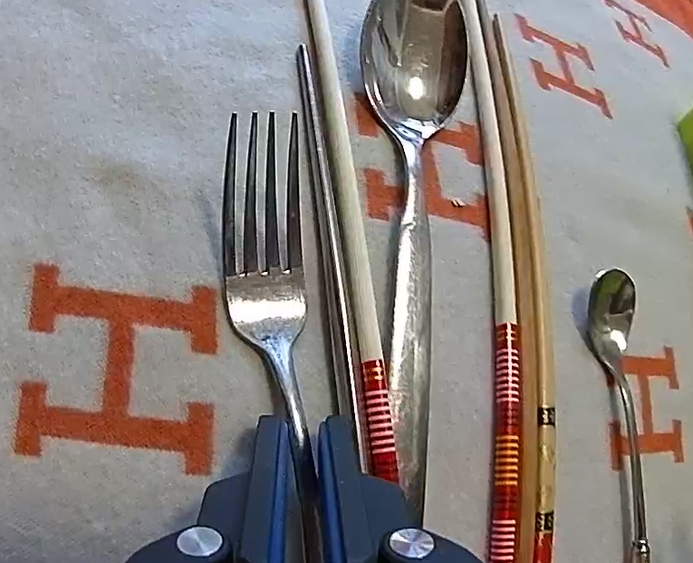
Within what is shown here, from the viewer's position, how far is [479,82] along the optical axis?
7.66 inches

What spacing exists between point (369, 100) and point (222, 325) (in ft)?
0.289

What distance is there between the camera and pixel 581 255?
18.8 centimetres

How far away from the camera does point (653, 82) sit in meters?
0.265

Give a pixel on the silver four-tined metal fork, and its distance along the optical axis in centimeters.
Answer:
(264, 259), 14.0 centimeters

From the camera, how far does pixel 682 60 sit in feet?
0.981

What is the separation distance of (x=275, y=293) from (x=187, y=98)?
6.3 centimetres

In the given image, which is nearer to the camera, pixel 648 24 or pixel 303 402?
pixel 303 402

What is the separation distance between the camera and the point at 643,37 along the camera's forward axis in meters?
0.283

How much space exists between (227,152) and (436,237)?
0.214 ft

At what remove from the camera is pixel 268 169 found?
150 mm

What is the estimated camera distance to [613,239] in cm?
19.9

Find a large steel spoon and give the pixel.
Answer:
(414, 114)

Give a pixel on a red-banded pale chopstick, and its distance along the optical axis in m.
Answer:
(340, 187), 0.155 m

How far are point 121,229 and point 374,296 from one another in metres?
0.067

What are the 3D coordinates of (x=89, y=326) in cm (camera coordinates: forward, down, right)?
(11.9, 1.0, -5.9)

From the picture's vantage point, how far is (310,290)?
143mm

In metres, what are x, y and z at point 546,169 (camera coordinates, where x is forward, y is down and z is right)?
(0.196, -0.042, 0.075)

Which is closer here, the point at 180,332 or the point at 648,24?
the point at 180,332

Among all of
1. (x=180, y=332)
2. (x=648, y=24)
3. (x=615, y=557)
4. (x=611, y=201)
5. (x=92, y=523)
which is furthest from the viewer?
(x=648, y=24)
